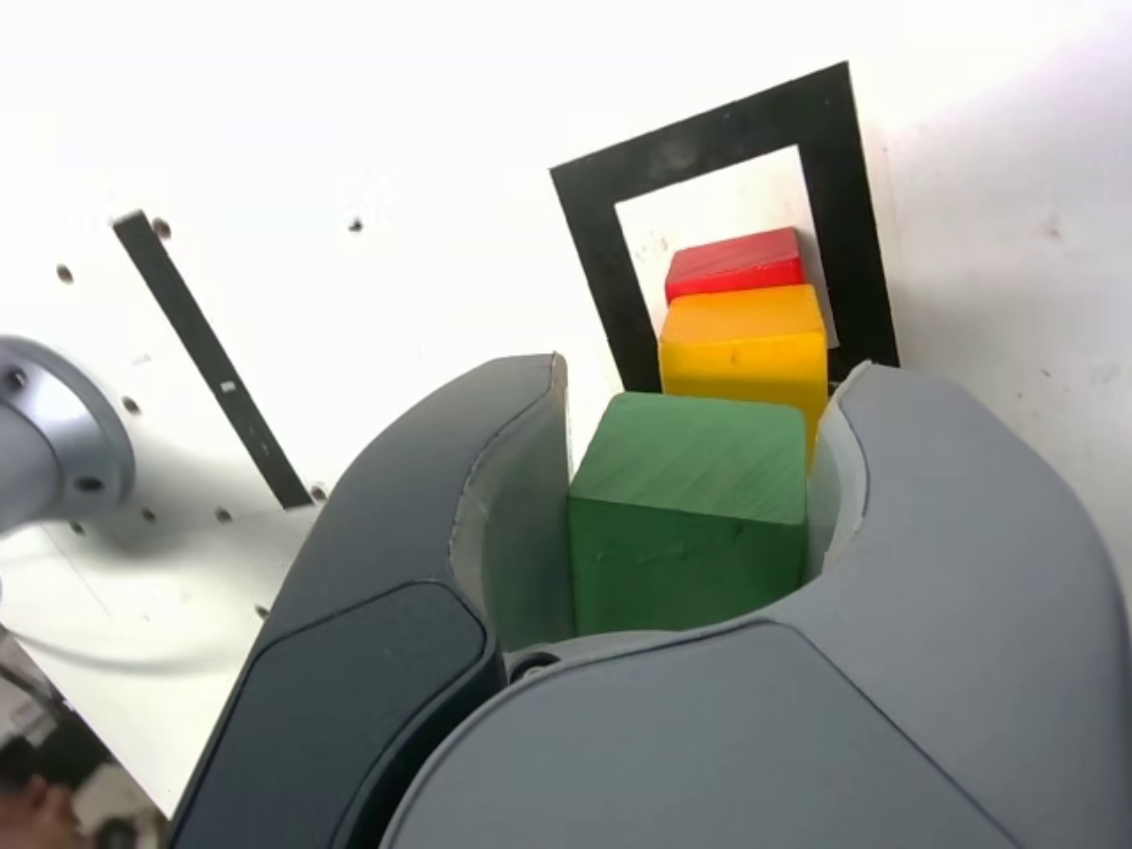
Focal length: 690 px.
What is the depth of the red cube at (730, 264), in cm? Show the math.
Actual size ≈ 4.1 cm
Edge pixels: (667, 274), (802, 254)
Apparent size = √((802 - 667)² + (274 - 254)²) = 136 px
Depth = focal length · actual size / apparent size = 690 · 4.1 / 136 = 20.8 cm
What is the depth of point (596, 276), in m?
0.252
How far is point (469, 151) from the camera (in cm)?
24.1
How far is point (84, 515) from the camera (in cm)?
36.8
